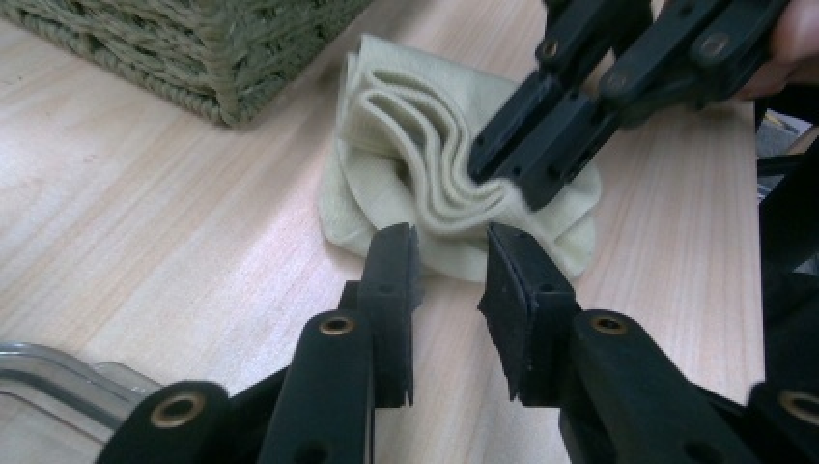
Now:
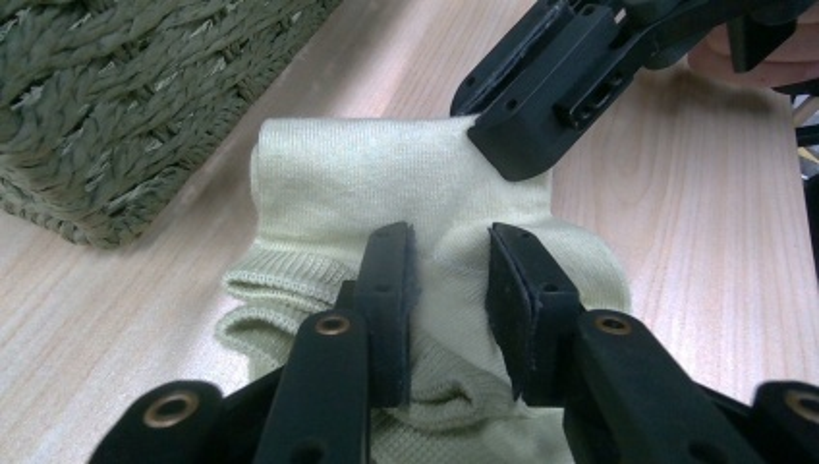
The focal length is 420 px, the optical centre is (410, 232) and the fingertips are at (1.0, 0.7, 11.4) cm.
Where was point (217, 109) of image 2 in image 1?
[307, 40]
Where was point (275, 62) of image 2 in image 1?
[345, 16]
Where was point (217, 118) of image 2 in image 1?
[306, 48]
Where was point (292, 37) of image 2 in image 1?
out of view
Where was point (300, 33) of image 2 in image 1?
out of view
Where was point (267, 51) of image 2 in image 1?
[342, 5]
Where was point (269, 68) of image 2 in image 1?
[341, 20]
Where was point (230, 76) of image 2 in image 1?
[318, 16]
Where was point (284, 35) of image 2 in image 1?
out of view
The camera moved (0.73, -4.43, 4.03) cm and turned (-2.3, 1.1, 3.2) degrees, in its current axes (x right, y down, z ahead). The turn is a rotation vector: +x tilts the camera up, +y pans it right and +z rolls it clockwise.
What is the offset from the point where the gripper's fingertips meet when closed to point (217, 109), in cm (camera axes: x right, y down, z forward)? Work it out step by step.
In image 1: (307, 40)
Lens distortion: small
Corrected for the turn = (307, 40) rotated by (2.3, -1.1, -3.2) degrees = (285, 25)
Parallax in y = 25 - 109 = -84 px
Pixels from centre = 25 - 232 = -207 px
Depth = (focal length × move down - pixels from centre × move ahead) / parallax = (420 × (-4.43) - (-207) × 4.03) / (-84) = (-1860.6 - (-834.21)) / (-84) = -1026.39 / (-84) = 12.2 cm
Right of the camera = (x - centre x) × depth / focal length = (217 - 410) × 12.2 / 420 = -5.6 cm
Down from the camera = (y - centre y) × depth / focal length = (109 - 232) × 12.2 / 420 = -3.6 cm
Offset = (right, down, depth) - fingertips = (-5.6, -3.6, 12.2) - (1.0, 0.7, 11.4) = (-6.6, -4.3, 0.8) cm
Between the fingers? no
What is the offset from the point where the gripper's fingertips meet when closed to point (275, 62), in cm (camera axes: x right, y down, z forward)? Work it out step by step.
In image 1: (345, 16)
Lens distortion: small
Corrected for the turn = (345, 16) rotated by (2.3, -1.1, -3.2) degrees = (322, -2)
Parallax in y = -2 - 62 = -64 px
Pixels from centre = -2 - 232 = -234 px
Depth = (focal length × move down - pixels from centre × move ahead) / parallax = (420 × (-4.43) - (-234) × 4.03) / (-64) = (-1860.6 - (-943.02)) / (-64) = -917.58 / (-64) = 14.3 cm
Right of the camera = (x - centre x) × depth / focal length = (275 - 410) × 14.3 / 420 = -4.6 cm
Down from the camera = (y - centre y) × depth / focal length = (62 - 232) × 14.3 / 420 = -5.8 cm
Offset = (right, down, depth) - fingertips = (-4.6, -5.8, 14.3) - (1.0, 0.7, 11.4) = (-5.6, -6.5, 2.9) cm
Between the fingers? no
